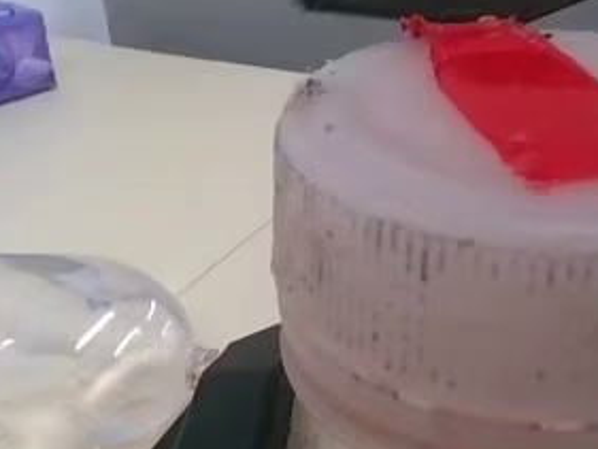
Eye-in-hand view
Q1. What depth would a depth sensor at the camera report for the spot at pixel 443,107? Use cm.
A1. Looks like 6.7 cm.

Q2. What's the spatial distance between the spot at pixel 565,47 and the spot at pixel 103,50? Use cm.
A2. Close to 75.8 cm.

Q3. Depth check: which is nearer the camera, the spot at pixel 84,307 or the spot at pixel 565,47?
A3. the spot at pixel 565,47

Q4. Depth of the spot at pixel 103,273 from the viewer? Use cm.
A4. The depth is 31.5 cm.

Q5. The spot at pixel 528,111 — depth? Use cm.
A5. Close to 6.4 cm.

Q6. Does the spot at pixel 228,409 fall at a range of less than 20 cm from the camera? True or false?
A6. true

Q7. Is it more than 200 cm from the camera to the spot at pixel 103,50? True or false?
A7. false

